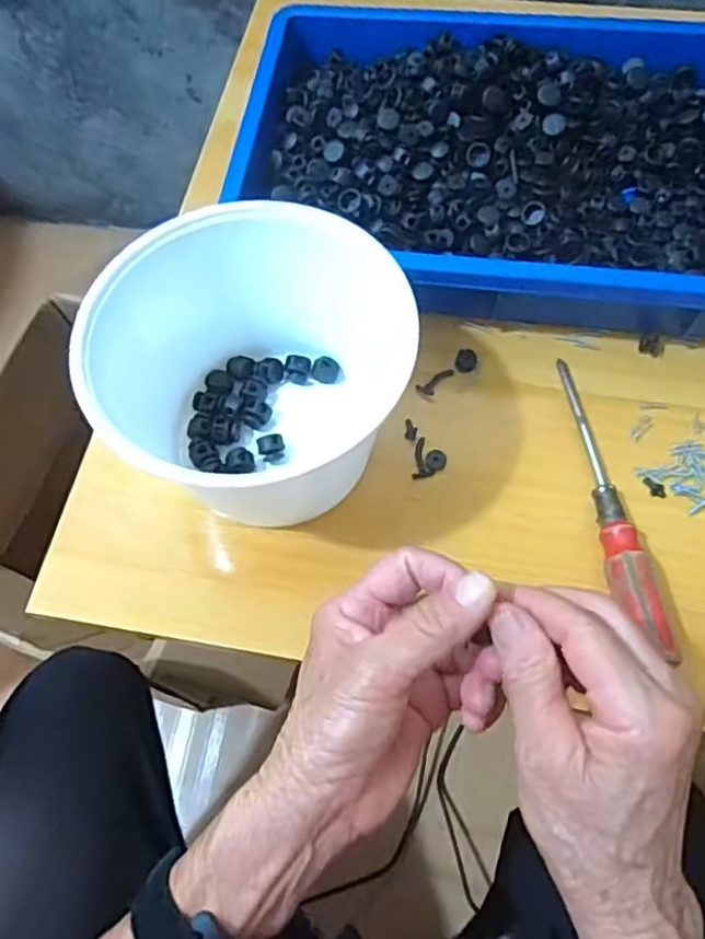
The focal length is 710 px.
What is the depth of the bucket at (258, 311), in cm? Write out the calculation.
Edges: (68, 364), (415, 364)
True size ≈ 20.0 cm
Apparent size = 415 - 68 = 347 px
Depth = focal length · true size / apparent size = 710 · 20.0 / 347 = 40.9 cm
